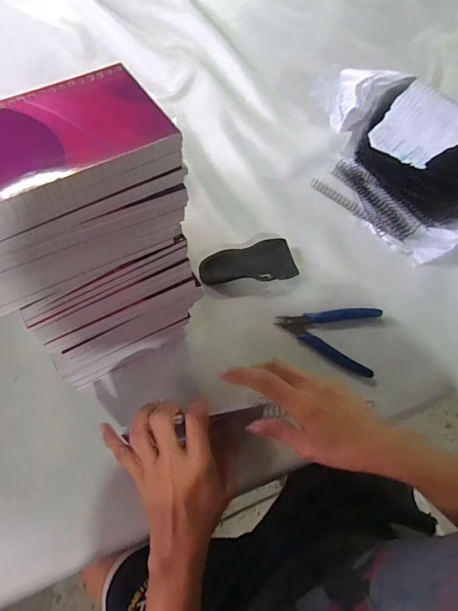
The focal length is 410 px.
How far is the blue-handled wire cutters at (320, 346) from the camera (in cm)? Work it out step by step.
Edges: (277, 317), (381, 316)
Physical size: about 12.1 cm
Size in the image = sqrt((381 - 277)^2 + (317 - 316)^2) = 104 px
Distance from the camera = focal length * physical size / size in the image = 410 * 12.1 / 104 = 47.7 cm
